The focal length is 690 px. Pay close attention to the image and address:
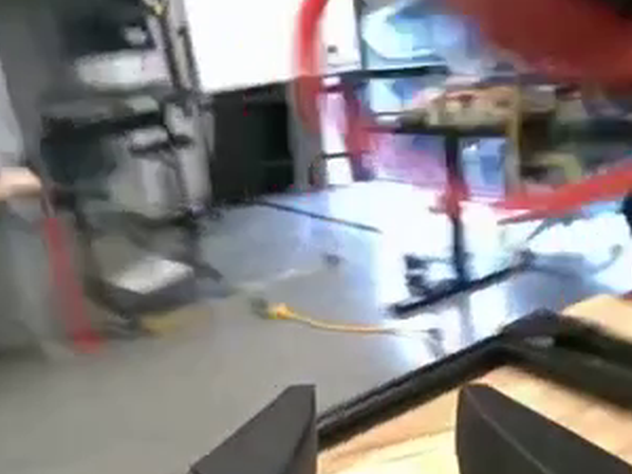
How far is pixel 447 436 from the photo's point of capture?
48.7cm

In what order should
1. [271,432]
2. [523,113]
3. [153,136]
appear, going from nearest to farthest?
[271,432], [523,113], [153,136]

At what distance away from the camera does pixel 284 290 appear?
347.6cm

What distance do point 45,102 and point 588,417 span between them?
384.4cm

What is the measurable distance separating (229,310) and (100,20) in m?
1.88

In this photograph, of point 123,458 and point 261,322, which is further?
point 261,322

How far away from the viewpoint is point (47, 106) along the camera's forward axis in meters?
3.84

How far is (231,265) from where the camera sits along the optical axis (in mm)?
3935

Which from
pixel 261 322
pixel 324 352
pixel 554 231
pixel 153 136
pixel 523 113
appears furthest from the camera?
pixel 153 136

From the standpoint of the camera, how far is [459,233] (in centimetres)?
310.5

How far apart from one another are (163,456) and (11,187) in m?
1.77

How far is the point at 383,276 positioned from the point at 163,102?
1.67m

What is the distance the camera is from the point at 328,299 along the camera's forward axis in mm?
3253

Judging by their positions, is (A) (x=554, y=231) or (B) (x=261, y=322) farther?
(A) (x=554, y=231)

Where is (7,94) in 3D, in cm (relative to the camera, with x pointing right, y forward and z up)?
(-166.3, 375.9, 76.1)

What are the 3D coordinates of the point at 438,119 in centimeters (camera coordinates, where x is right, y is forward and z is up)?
(42.0, 238.9, 39.6)

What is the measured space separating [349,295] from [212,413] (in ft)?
3.76

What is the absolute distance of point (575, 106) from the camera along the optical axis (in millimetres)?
1956

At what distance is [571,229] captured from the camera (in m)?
3.57

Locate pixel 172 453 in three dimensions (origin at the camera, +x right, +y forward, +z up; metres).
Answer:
(-0.446, 2.069, -0.673)

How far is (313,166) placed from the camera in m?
4.93

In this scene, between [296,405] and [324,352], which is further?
[324,352]

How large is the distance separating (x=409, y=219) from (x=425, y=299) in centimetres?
115.9
